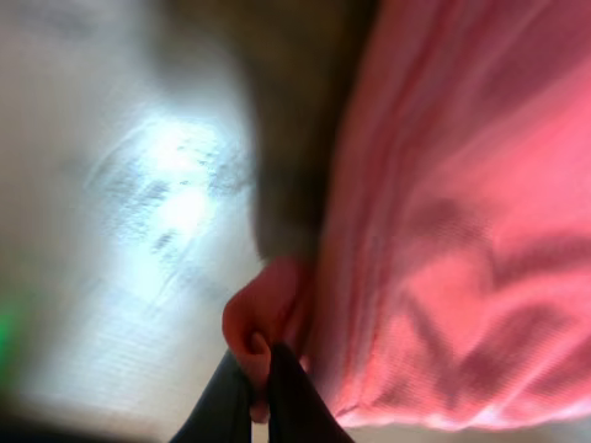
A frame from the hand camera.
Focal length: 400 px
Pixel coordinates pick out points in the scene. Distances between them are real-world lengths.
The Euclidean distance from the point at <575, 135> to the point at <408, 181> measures 3.0 centimetres.
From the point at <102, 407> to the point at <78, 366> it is 3.8 centimetres.
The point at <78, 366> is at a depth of 14.0 centimetres.
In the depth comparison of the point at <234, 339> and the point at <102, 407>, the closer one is the point at <234, 339>.
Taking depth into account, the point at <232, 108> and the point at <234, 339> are 4.9 centimetres apart.
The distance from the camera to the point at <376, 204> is 9.0 centimetres.
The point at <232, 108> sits 7.7 centimetres from the camera.
